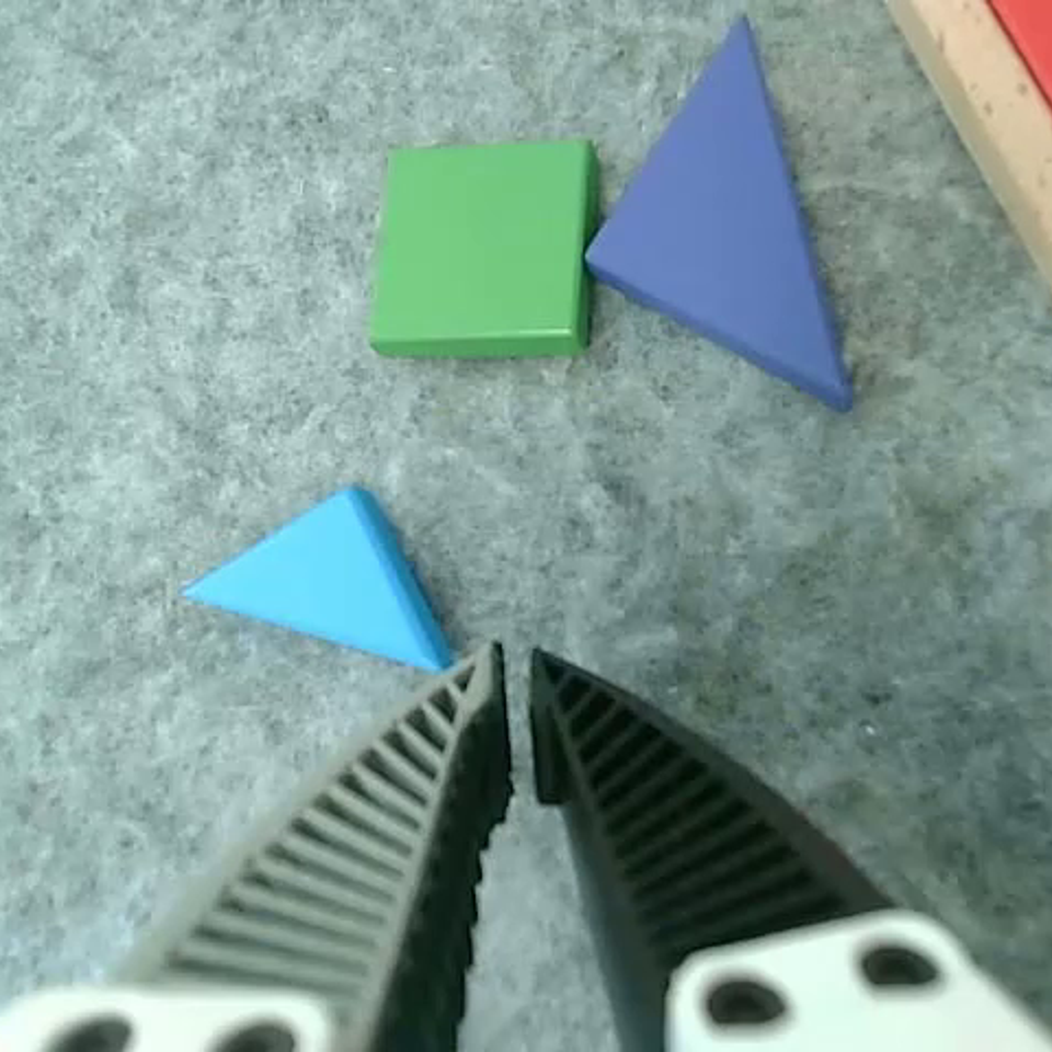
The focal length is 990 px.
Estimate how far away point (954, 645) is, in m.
0.140
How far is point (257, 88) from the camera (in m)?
0.184
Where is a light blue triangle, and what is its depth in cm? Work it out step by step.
Position in the image: (323, 581)
Endpoints: (315, 635), (360, 486)
Apparent span = √((360 - 315)² + (635 - 486)²) = 156 px
Physical span ≈ 2.4 cm
Depth = focal length · physical span / apparent span = 990 · 2.4 / 156 = 15.2 cm
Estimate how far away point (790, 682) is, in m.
0.143
